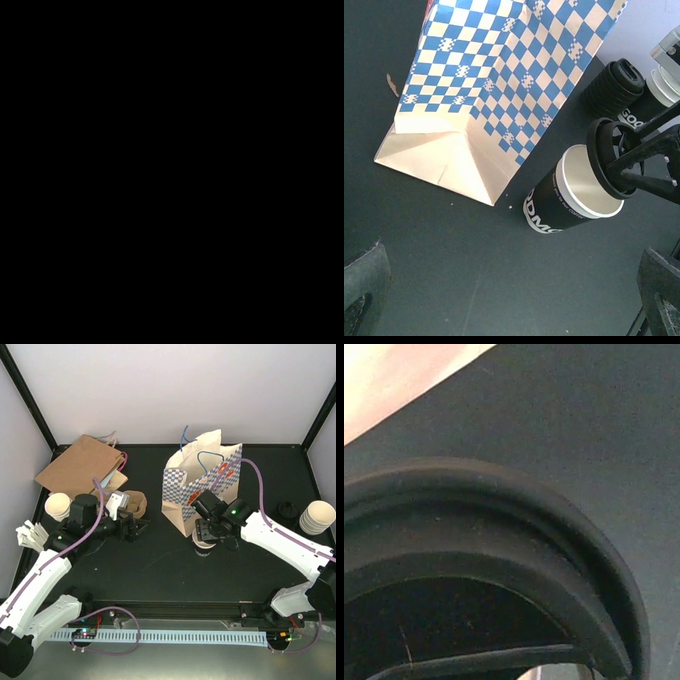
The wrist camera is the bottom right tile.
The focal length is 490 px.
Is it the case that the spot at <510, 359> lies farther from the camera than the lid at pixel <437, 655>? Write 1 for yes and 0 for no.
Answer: 1
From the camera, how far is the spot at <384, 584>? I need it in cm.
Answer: 7.6 centimetres.
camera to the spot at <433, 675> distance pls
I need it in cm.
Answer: 8.7 centimetres.
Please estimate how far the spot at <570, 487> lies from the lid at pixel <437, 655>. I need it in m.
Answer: 0.166 metres.
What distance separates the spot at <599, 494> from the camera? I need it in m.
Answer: 0.246 metres.
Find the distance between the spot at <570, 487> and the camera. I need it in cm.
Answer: 24.3 centimetres.
